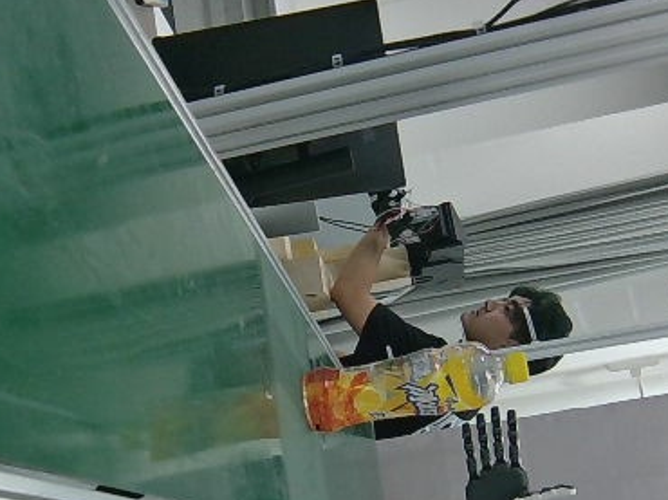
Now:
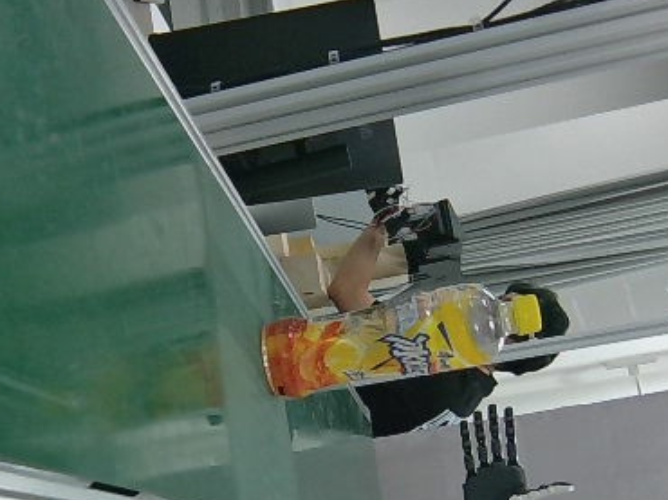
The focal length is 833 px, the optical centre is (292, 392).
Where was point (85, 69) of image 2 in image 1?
[91, 74]
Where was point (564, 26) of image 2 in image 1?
[567, 29]
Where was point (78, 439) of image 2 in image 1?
[84, 442]
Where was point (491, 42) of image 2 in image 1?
[495, 46]
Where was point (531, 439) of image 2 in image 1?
[533, 441]
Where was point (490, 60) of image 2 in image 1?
[493, 63]
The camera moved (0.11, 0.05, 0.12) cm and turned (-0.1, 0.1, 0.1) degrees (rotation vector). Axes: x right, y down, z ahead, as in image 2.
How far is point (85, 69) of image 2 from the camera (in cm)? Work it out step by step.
In image 1: (91, 74)
Lens distortion: small
Corrected for the turn = (91, 74) rotated by (0.1, -0.1, -0.1) degrees = (89, 73)
Disparity in x = 89 - 85 = 4 px, too small to triangulate
Estimated depth ~ 35.7 cm
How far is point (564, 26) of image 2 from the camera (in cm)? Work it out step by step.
In image 1: (567, 29)
Lens distortion: small
Corrected for the turn = (567, 29) rotated by (0.1, -0.1, -0.1) degrees = (565, 27)
Disparity in x = 565 - 564 = 1 px, too small to triangulate
Estimated depth ~ 71.4 cm
